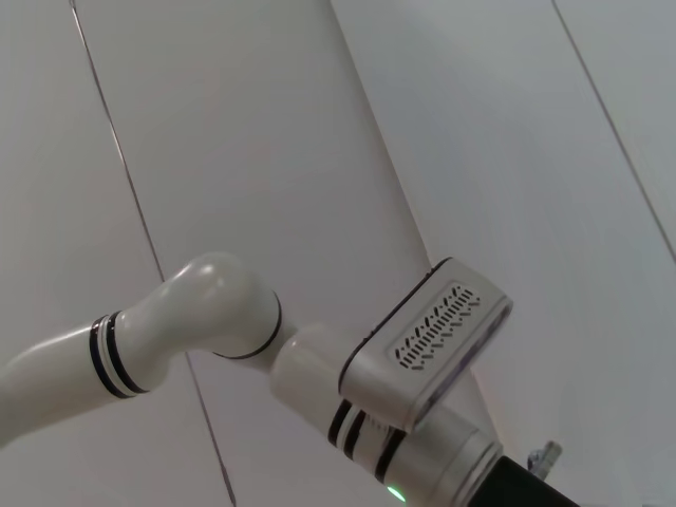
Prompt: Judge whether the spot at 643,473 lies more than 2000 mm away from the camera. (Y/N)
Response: N

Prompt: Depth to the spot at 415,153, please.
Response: roughly 885 mm

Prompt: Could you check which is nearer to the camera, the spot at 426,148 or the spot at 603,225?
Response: the spot at 603,225

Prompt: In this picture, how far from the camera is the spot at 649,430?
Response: roughly 653 mm

